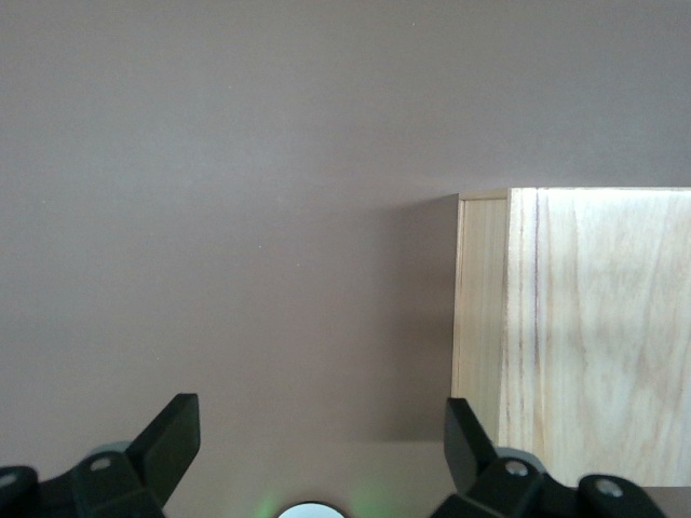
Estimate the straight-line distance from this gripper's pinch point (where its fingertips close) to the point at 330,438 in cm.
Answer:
58.2

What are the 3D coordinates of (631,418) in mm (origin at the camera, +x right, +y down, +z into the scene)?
(320, 176, 470)

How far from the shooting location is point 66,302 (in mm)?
667

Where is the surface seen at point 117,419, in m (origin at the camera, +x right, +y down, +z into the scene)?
(-0.387, 0.260, 0.692)

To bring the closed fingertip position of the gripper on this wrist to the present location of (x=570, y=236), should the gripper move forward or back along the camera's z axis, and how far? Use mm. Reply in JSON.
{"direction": "forward", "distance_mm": 278}

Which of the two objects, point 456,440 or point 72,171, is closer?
point 456,440

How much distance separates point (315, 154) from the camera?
63.9 cm

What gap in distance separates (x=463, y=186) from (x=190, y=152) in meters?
0.42

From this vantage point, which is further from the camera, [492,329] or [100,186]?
[100,186]

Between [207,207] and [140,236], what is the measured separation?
0.12 metres

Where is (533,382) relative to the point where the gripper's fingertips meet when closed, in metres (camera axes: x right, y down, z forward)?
(0.216, 0.070, 0.299)

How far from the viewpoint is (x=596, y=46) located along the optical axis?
62.0cm

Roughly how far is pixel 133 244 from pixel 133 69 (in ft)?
0.86

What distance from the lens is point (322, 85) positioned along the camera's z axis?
2.052 feet

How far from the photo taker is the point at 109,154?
0.64m

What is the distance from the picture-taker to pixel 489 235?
0.51 m

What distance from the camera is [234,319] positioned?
671 millimetres

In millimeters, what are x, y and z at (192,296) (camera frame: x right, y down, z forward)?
(-249, 52, 666)

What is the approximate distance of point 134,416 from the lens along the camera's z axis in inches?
27.22

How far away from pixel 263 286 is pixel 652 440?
21.43 inches

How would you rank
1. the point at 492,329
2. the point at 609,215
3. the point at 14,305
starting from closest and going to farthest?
the point at 609,215, the point at 492,329, the point at 14,305

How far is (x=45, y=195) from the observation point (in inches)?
25.41

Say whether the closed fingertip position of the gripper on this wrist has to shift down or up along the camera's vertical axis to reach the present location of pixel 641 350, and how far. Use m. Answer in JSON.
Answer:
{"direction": "down", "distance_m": 0.034}

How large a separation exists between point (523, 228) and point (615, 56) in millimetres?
394

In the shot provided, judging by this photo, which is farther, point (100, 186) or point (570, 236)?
point (100, 186)

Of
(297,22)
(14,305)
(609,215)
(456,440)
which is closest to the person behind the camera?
(456,440)

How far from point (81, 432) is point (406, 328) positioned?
0.57m
